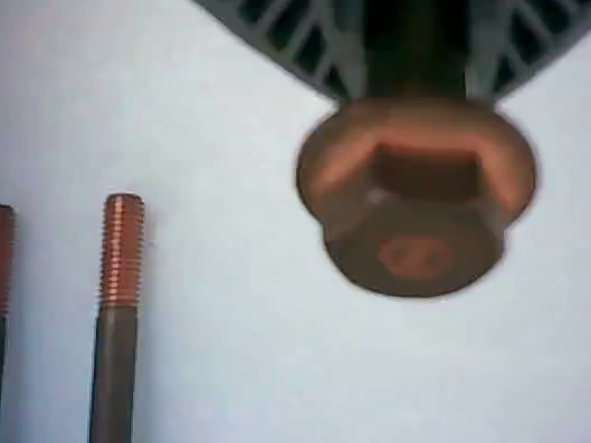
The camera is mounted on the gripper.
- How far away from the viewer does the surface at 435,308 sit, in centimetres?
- About 28.1 centimetres from the camera.
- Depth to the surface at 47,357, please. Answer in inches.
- The surface at 47,357 sits about 10.2 inches away.
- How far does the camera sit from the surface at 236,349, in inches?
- About 10.7 inches.
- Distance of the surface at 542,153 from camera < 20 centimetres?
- no
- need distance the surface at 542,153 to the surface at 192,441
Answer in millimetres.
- 240 millimetres
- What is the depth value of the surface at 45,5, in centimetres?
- About 22.5 centimetres.
